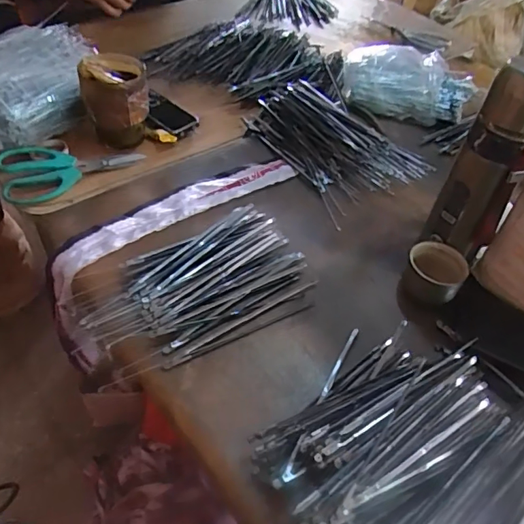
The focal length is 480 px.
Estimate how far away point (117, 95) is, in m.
0.628
